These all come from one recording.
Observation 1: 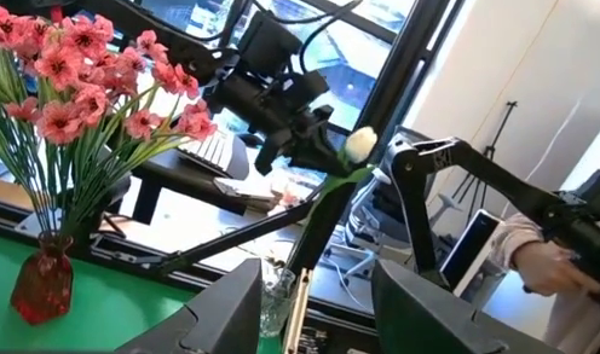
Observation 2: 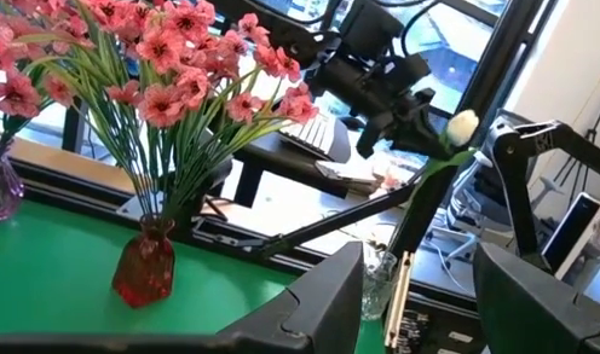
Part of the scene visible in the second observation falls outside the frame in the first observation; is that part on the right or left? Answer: left
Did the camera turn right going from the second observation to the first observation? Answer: yes
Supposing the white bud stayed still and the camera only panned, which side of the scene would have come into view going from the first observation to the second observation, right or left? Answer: left
